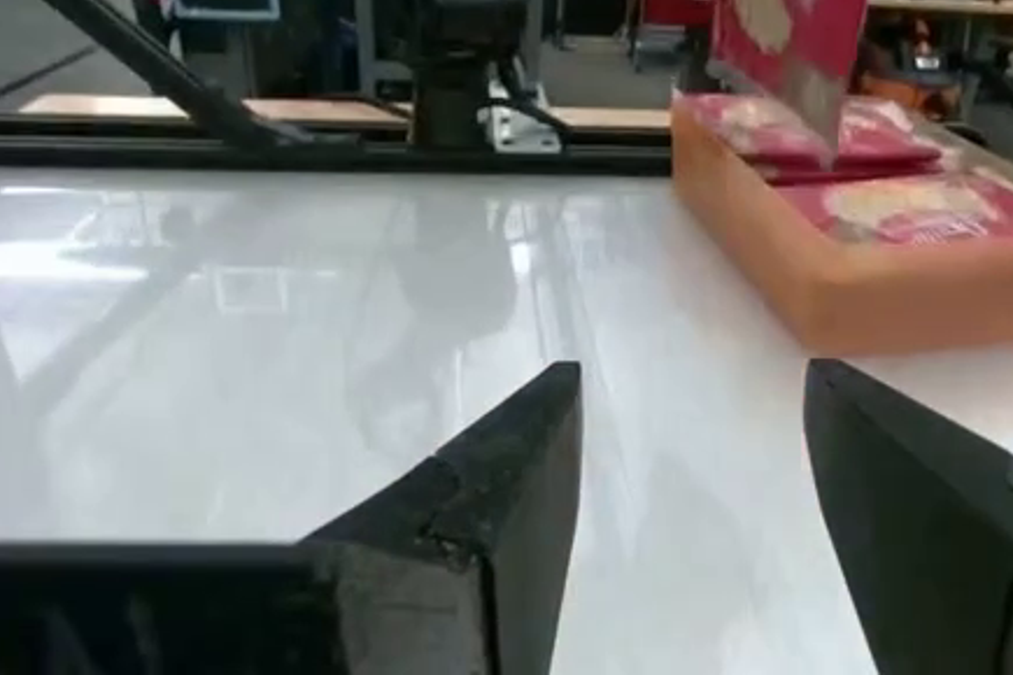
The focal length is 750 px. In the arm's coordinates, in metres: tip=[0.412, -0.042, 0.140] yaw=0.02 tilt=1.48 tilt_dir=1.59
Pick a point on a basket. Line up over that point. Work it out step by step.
Basket: at (897, 268)
Spot straight below the gripper: below the image
Gap right in the image ≈ 0.129 m
Gap up in the image ≈ 0.233 m
Image right, in the arm's axes = (cos(yaw), sin(yaw)) = (cos(0.02), sin(0.02)) = (1.000, 0.020)
Image up, in the arm's axes = (-sin(yaw), cos(yaw)) = (-0.020, 1.000)
Move = gap right × image right + gap up × image up = 0.129 × (1.000, 0.020) + 0.233 × (-0.020, 1.000) = (0.124, 0.236) m
New position = tip + move = (0.412, -0.042) + (0.124, 0.236) = (0.536, 0.194) m
Distance to move = √(0.124² + 0.236²) = 0.267 m
Lined up to begin with (within 0.02 m)? 0.267 ≥ 0.02, so no
